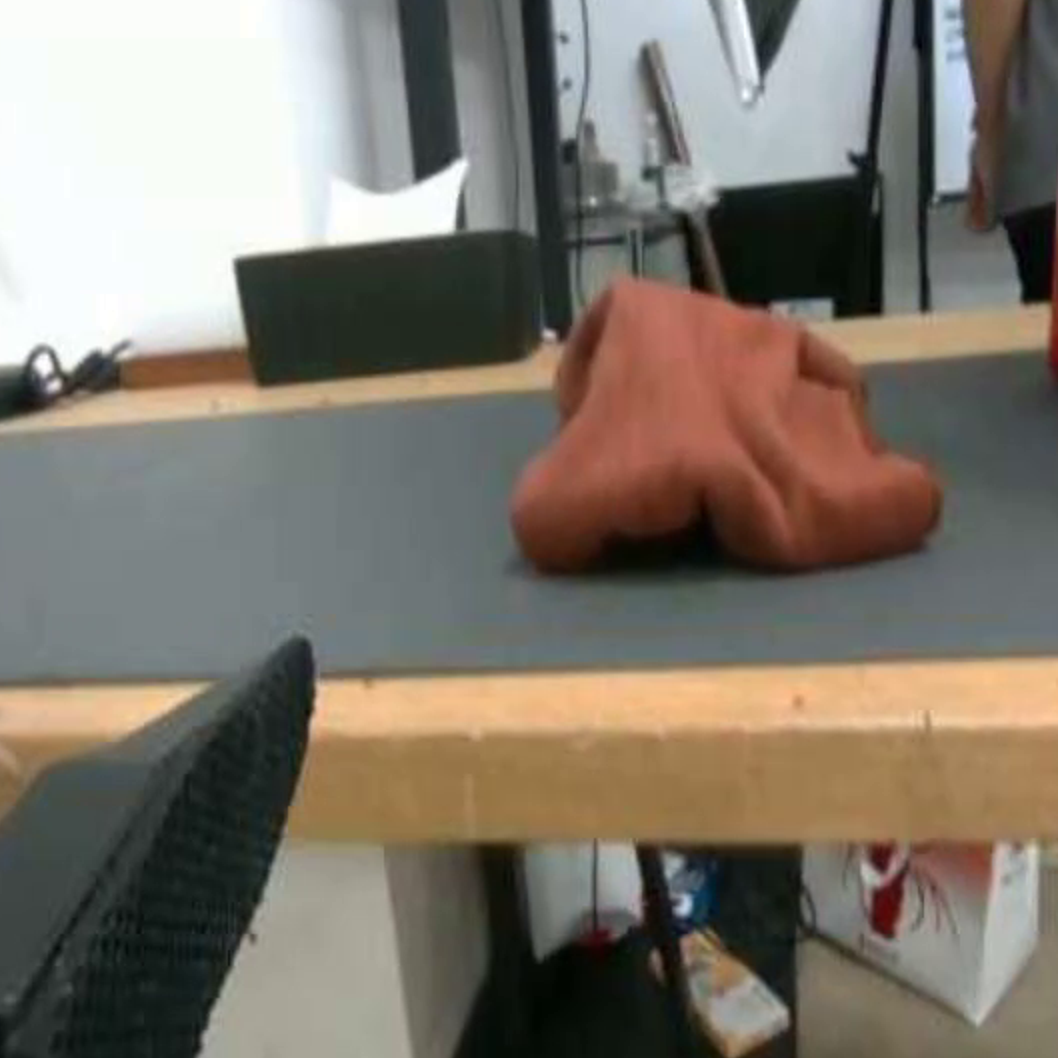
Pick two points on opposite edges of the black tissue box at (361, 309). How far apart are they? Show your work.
True size ≈ 24.9 cm
Edge pixels: (245, 323), (539, 290)
Size in pixels = √((539 − 245)² + (323 − 290)²) = 296 px
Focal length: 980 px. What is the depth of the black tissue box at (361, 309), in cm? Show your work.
Distance = focal length × true size / size in pixels = 980 × 24.9 / 296 = 82.4 cm
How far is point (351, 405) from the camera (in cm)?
69.4
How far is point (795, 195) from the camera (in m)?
2.765
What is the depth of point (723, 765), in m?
0.219
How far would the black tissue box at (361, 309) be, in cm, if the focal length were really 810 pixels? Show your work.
Distance = focal length × true size / size in pixels = 810 × 24.9 / 296 = 68.1 cm
